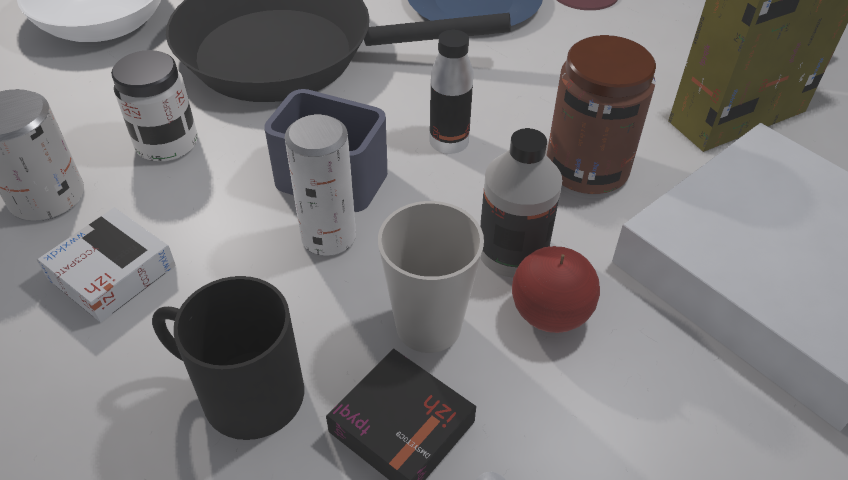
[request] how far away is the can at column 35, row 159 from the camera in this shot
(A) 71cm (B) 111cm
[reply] A
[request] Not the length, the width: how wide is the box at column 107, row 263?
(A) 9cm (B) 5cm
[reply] A
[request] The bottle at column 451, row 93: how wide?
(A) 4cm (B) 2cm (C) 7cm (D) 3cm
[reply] A
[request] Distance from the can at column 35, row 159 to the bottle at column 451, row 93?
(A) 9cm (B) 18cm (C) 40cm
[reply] C
